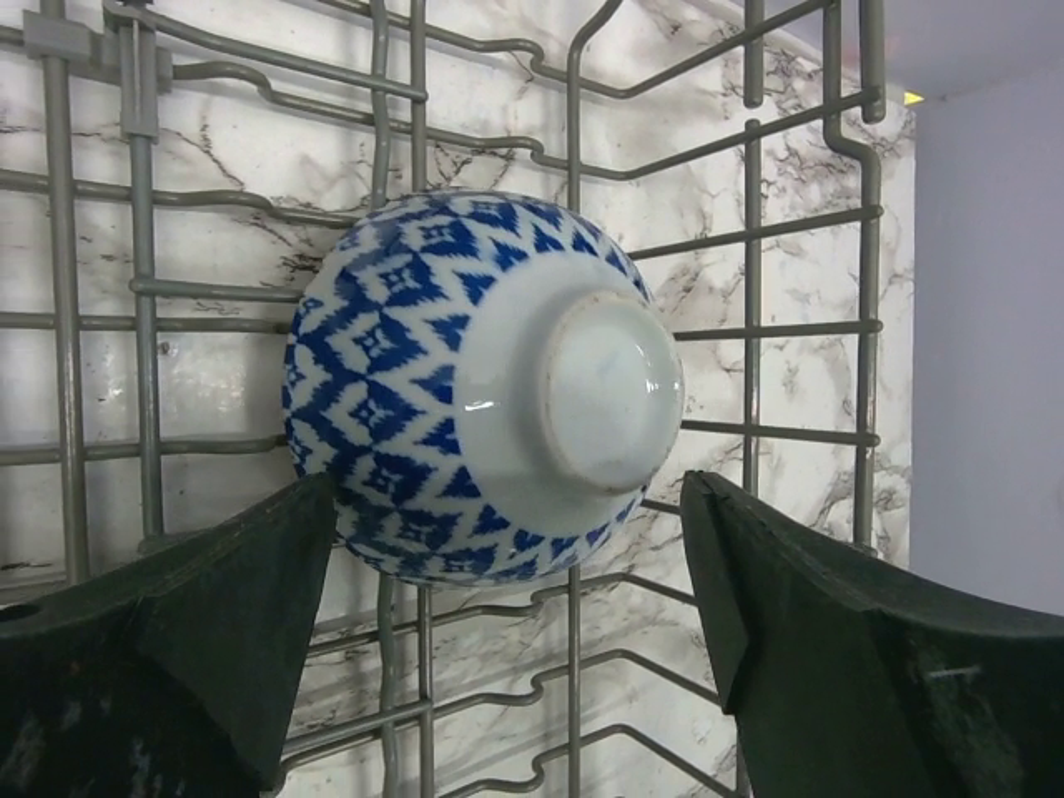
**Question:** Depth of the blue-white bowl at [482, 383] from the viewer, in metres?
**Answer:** About 0.128 m from the camera.

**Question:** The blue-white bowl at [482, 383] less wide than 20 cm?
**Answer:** Yes.

